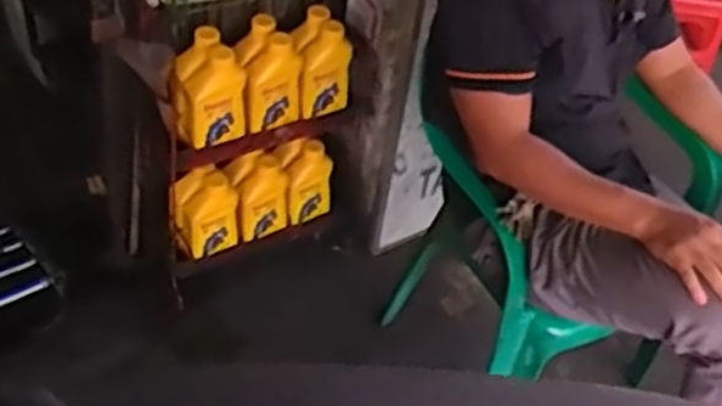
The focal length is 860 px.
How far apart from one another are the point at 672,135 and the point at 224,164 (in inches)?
34.18

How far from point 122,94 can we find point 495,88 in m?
0.783

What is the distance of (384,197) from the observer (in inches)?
74.90

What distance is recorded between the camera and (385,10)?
1.651 metres

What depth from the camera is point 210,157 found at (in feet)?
5.426

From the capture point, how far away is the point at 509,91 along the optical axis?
123.7 cm

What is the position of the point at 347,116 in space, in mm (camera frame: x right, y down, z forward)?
(-29, -181, 1801)

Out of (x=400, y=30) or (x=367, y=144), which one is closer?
(x=400, y=30)

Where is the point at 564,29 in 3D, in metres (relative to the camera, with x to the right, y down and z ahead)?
(0.292, -0.248, 1.222)

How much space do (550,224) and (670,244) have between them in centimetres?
20.0

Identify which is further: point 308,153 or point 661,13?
point 308,153

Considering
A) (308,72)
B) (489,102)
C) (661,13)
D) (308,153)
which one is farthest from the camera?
(308,153)

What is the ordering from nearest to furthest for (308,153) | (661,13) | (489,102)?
(489,102), (661,13), (308,153)

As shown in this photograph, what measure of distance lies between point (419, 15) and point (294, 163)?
429 mm

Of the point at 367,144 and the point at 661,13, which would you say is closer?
the point at 661,13

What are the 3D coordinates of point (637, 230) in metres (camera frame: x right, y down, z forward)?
(0.378, 0.037, 1.165)

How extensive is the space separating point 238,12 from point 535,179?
2.204ft

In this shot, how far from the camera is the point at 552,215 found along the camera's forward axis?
127.8cm

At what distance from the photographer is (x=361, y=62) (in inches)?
66.68

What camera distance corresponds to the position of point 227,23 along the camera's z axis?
1.579m

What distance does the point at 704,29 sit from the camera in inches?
100.11

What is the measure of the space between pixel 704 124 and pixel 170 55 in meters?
0.960

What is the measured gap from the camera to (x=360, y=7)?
167.9 centimetres
